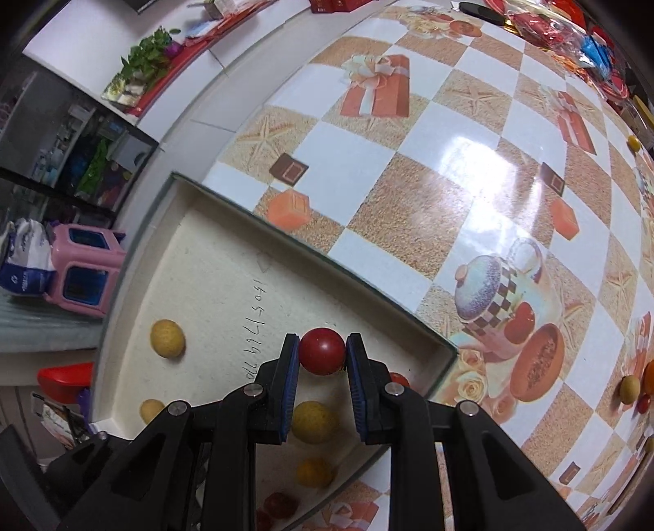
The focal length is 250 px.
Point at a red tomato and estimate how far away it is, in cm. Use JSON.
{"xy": [321, 345], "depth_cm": 10.7}
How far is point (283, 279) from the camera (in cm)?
15.0
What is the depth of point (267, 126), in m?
0.173
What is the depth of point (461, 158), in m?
0.139
